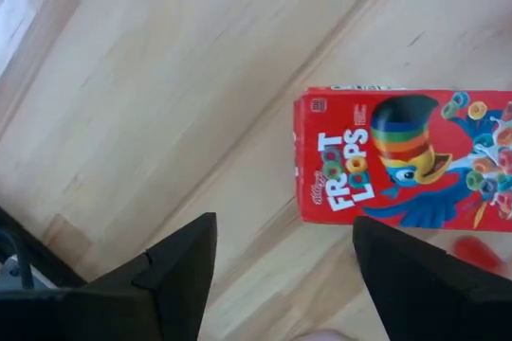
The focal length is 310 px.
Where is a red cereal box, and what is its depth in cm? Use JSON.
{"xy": [418, 157], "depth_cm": 15.9}
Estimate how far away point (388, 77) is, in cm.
18.8
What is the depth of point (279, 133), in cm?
20.5
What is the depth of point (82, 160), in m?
0.231
